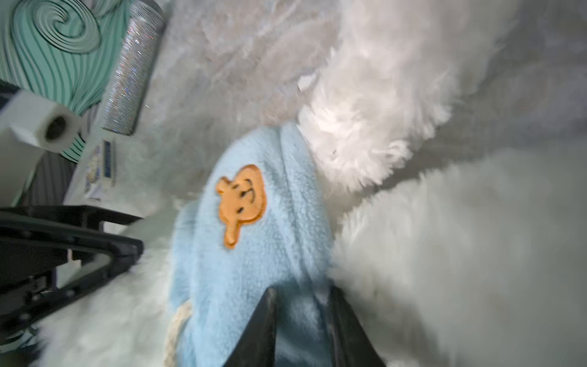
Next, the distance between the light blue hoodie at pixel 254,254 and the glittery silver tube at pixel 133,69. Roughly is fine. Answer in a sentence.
Measured point to point, the light blue hoodie at pixel 254,254 and the glittery silver tube at pixel 133,69 are 426 mm apart.
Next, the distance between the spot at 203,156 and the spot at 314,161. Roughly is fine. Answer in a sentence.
Measured point to point, the spot at 203,156 and the spot at 314,161 are 201 mm apart.
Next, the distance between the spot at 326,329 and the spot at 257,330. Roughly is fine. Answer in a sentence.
Measured point to point, the spot at 326,329 and the spot at 257,330 are 32 mm apart.
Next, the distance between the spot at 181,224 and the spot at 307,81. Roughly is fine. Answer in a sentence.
Measured point to point, the spot at 181,224 and the spot at 307,81 are 160 mm apart.
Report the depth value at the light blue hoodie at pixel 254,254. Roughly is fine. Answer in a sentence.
The estimated depth of the light blue hoodie at pixel 254,254 from the camera is 99 mm.
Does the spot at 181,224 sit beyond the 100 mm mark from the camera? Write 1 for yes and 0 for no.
1
